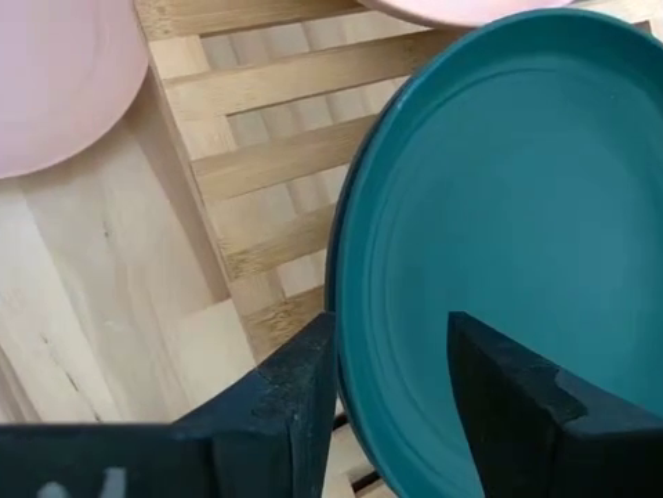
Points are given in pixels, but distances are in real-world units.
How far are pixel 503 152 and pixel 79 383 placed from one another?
0.28 m

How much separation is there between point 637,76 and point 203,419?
0.672ft

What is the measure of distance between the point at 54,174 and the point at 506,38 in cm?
26.9

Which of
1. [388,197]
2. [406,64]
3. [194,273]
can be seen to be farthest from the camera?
[194,273]

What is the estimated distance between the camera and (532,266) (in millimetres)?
173

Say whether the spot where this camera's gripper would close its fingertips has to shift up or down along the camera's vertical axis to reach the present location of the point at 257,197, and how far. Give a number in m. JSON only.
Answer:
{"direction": "up", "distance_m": 0.037}

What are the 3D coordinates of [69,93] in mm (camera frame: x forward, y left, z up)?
(284, 162, 96)

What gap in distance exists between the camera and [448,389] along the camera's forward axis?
157 mm

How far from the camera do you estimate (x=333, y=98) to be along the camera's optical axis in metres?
0.34

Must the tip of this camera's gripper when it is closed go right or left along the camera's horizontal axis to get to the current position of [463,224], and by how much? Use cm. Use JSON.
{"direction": "right", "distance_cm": 3.2}

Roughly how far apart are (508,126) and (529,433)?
0.13 metres

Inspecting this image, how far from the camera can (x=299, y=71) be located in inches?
6.28

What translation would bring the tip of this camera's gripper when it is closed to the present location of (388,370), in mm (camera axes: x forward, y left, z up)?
(39, -3, -21)

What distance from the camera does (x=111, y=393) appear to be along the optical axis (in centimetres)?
29.3

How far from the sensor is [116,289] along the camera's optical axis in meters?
0.29

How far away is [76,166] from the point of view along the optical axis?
0.29m

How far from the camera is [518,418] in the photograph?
2.70 inches

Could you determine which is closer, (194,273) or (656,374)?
(656,374)

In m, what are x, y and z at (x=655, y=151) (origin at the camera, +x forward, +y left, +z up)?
(0.185, -0.141, 0.042)

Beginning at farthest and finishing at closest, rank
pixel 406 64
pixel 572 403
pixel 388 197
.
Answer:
pixel 406 64 > pixel 388 197 > pixel 572 403

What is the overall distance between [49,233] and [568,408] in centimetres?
30.6

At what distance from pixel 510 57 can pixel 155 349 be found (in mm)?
269

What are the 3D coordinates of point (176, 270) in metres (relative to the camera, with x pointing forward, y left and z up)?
(0.307, 0.104, -0.015)

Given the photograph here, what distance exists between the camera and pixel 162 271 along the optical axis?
30.4cm

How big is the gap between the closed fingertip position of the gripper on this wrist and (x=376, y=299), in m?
0.04

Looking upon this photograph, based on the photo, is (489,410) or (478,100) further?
(478,100)

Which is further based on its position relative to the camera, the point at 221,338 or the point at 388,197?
the point at 221,338
